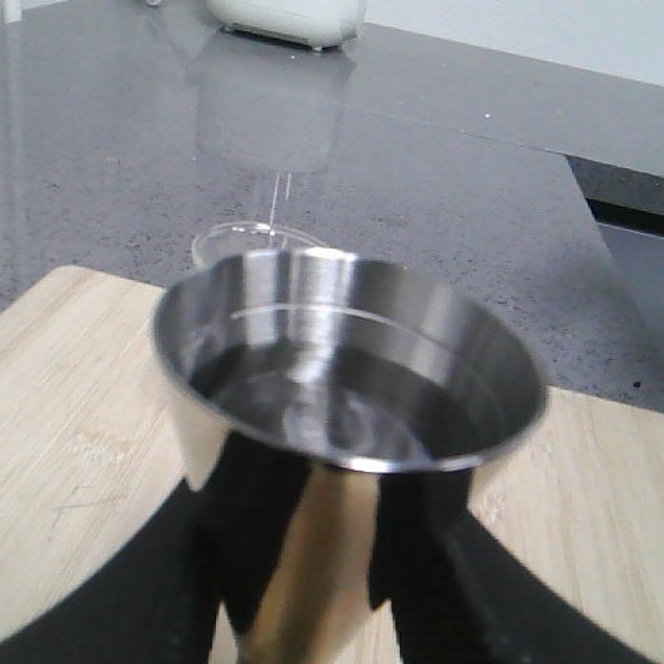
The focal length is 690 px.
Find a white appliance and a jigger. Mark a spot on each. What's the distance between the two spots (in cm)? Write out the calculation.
White appliance: pixel (319, 24), depth ≈ 87.3 cm
Jigger: pixel (335, 377), depth ≈ 10.6 cm
Difference across the image ≈ 36.7 cm
Depth difference = 87.3 − 10.6 = 76.7 cm
Distance = √(difference across the image² + depth difference²) = √(36.7² + 76.7²) = 85.0 cm
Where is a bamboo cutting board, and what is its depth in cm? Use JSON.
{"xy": [24, 459], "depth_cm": 21.4}
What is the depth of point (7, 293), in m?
0.320
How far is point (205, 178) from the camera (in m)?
0.479
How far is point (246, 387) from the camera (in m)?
0.103
